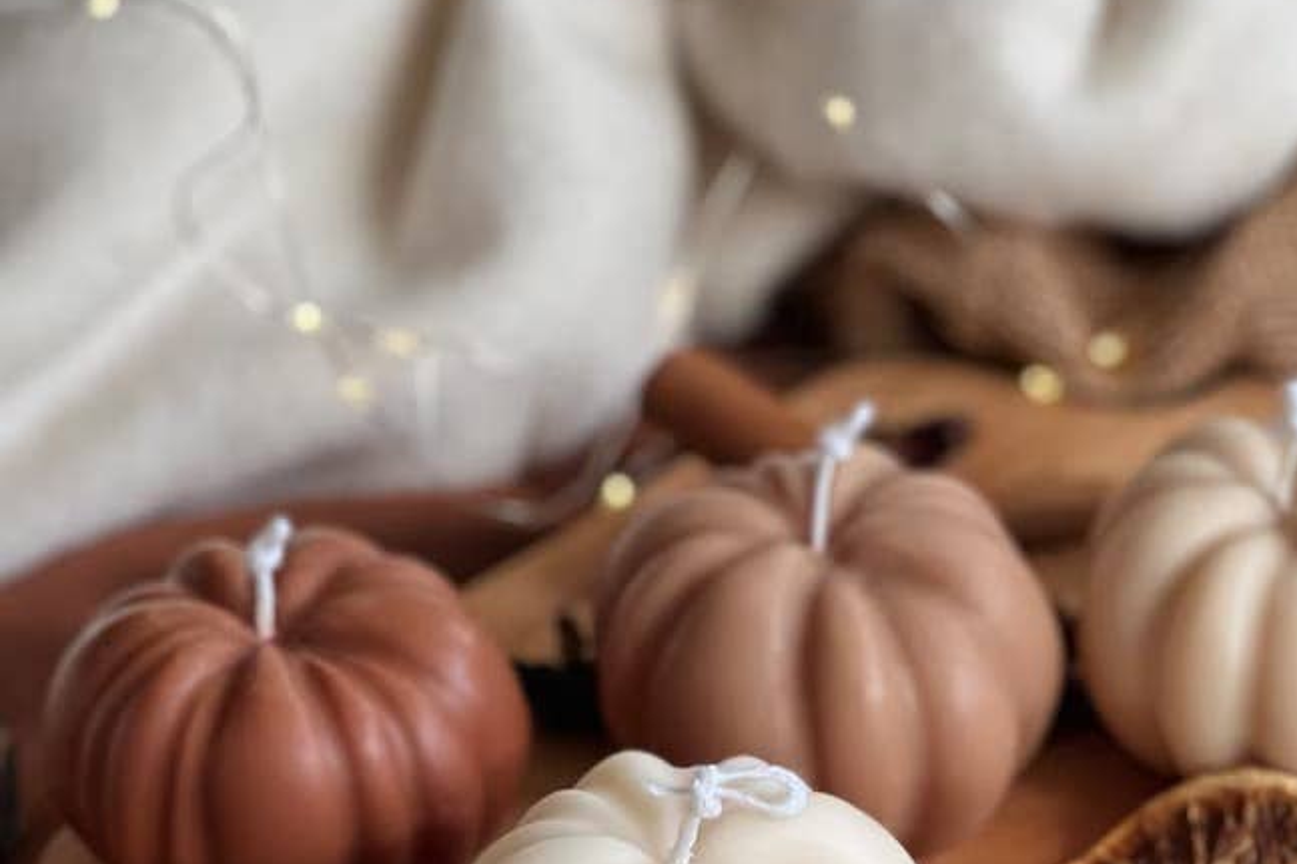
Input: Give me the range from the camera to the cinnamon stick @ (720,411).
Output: 0.593 m
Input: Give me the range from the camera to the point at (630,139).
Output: 0.636 m
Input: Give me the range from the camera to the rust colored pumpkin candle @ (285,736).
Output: 0.486 m
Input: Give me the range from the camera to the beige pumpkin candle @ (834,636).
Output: 0.499 m
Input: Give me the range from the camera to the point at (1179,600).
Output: 0.518 m
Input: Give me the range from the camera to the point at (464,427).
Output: 0.627 m
